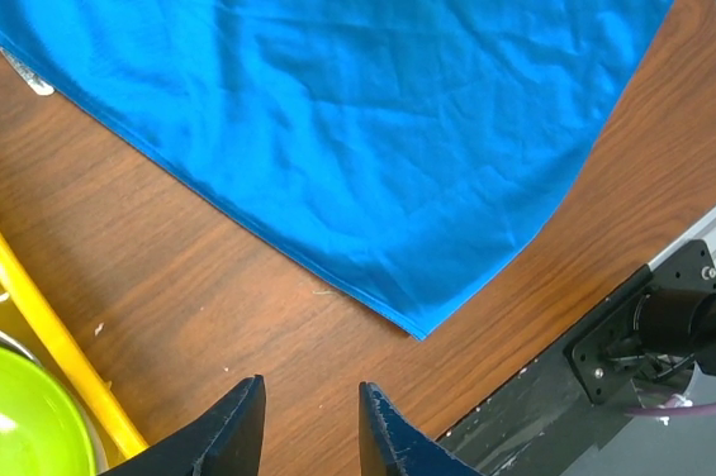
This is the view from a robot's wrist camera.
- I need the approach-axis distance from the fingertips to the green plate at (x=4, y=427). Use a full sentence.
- Along the gripper's pointing direction, the green plate at (x=4, y=427) lies ahead of the fingertips by 0.042 m.
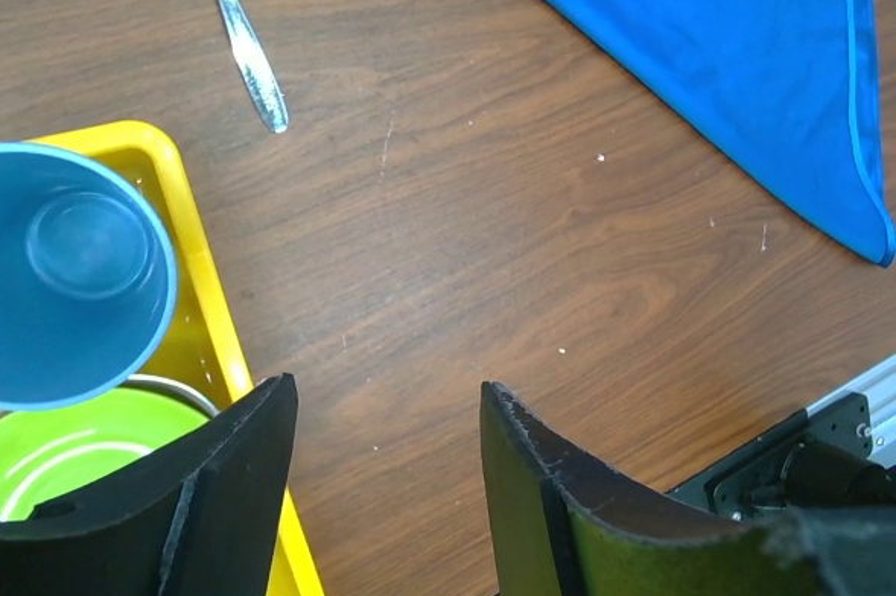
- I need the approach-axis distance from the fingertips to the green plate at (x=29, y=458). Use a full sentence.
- Along the gripper's pointing direction, the green plate at (x=29, y=458) lies ahead of the fingertips by 0.039 m.
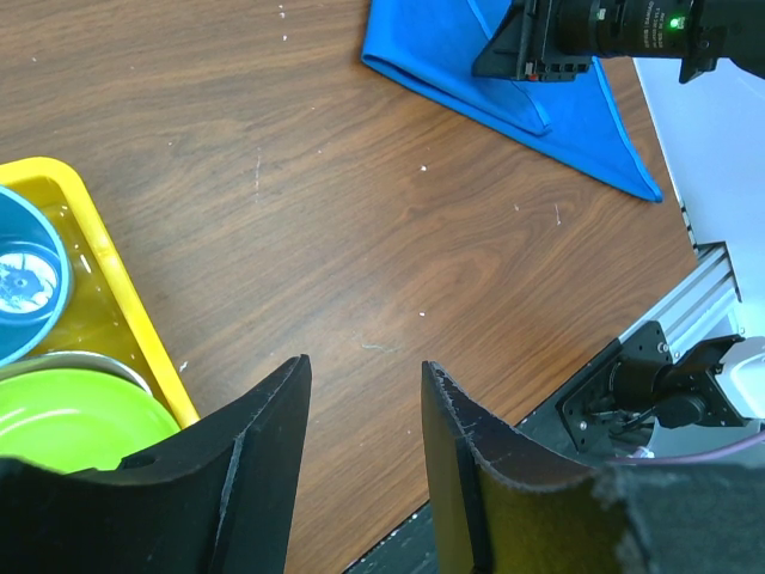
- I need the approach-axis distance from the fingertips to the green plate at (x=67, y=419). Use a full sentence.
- Along the gripper's pointing direction, the green plate at (x=67, y=419) lies ahead of the fingertips by 0.042 m.
